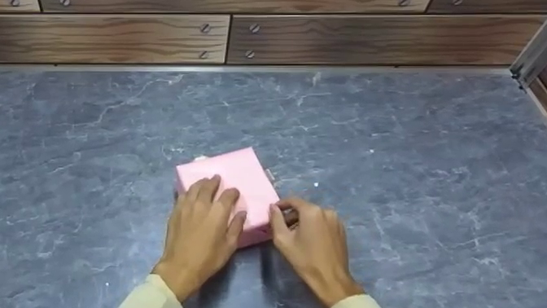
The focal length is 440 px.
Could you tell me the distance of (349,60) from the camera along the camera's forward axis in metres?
0.945

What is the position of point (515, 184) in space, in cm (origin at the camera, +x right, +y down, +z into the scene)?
(37.1, 4.5, 82.8)

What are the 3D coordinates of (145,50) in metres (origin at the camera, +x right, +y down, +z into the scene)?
(-0.250, -0.208, 0.846)

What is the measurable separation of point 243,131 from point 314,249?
0.983ft

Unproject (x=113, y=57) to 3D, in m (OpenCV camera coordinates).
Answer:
(-0.320, -0.197, 0.851)

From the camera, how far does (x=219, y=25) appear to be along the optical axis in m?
0.828

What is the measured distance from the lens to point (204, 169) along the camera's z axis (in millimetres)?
648

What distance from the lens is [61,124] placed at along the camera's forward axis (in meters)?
0.723

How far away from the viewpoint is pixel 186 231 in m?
0.526

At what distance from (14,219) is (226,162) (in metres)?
0.334

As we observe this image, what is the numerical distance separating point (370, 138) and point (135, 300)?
1.703 feet

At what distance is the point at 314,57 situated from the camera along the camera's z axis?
36.36 inches

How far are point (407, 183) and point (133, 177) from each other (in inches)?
17.27

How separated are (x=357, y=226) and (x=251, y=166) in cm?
18.6

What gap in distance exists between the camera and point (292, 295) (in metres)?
0.637

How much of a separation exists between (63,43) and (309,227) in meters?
0.587

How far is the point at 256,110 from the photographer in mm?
823

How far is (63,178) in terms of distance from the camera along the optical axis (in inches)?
26.07
